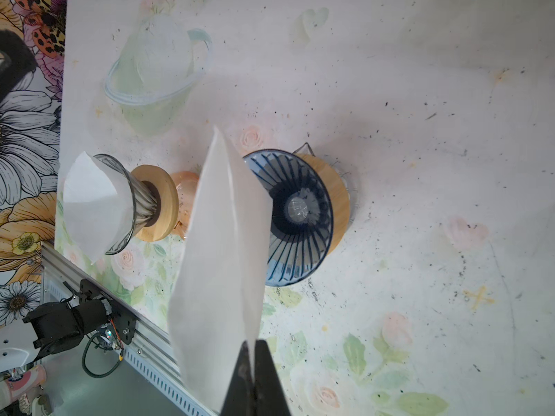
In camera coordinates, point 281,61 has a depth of 335 mm.
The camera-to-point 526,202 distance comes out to 257 mm.
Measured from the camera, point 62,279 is 574 mm away.
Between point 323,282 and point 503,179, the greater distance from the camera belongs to point 323,282.
